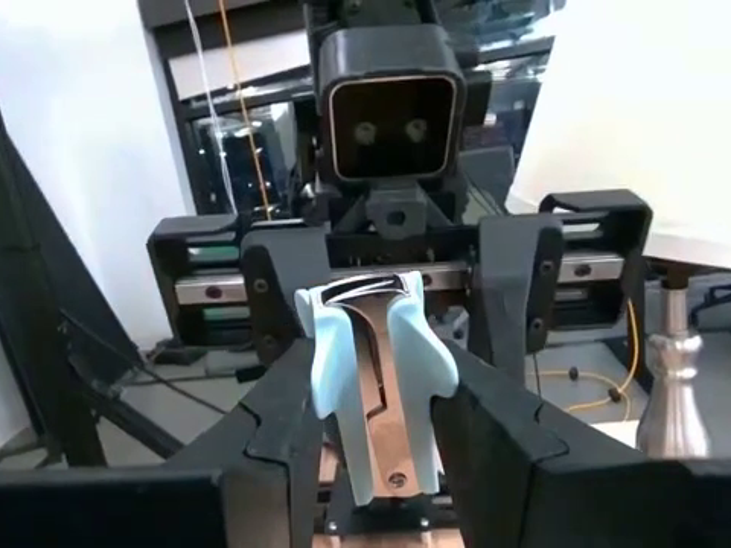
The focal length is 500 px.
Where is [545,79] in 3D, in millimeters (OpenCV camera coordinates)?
(146, -158, 409)

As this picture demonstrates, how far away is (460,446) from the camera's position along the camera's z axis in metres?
0.083

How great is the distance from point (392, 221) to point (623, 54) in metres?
0.256

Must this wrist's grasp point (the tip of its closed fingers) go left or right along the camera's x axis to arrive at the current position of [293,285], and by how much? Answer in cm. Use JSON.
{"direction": "left", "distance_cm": 2.8}

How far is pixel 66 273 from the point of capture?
3.037m

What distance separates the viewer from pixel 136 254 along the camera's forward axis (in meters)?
3.368

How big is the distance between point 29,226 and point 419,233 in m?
0.533

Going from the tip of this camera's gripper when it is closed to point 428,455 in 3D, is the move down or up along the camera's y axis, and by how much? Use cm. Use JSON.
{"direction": "down", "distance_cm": 1.9}

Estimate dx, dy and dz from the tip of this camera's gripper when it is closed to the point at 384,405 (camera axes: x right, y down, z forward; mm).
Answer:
(0, 9, -7)

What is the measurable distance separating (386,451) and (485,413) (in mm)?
37

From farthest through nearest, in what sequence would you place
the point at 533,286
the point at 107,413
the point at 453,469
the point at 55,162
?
the point at 55,162, the point at 107,413, the point at 533,286, the point at 453,469

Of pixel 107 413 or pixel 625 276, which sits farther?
pixel 107 413

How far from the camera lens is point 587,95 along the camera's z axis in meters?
0.362

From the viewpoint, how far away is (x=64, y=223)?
3.135m

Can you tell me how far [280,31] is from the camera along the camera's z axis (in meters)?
3.411

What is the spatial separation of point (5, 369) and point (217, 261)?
323.8 cm

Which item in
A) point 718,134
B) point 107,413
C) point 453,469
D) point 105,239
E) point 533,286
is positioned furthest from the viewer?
point 105,239

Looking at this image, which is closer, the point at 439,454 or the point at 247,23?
the point at 439,454

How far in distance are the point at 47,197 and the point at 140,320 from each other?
3.388ft

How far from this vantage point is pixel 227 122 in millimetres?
3501

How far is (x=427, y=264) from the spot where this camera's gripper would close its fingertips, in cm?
8.9

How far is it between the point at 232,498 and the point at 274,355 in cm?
15.2

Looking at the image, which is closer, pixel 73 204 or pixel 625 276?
pixel 625 276

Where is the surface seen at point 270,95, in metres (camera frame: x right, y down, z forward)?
(-0.686, -1.284, 3.487)

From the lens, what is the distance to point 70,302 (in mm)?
3009

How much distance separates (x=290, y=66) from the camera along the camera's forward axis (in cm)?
346.3

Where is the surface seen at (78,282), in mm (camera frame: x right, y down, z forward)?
(-1900, 55, 3126)
